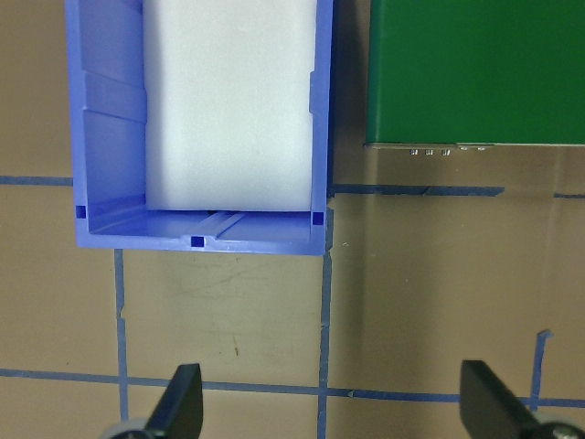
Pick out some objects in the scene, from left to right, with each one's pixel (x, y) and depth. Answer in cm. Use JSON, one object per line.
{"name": "blue plastic bin", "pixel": [109, 97], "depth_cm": 36.4}
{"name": "white foam sheet", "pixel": [228, 126], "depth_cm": 42.9}
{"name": "green box", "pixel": [441, 71], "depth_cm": 37.0}

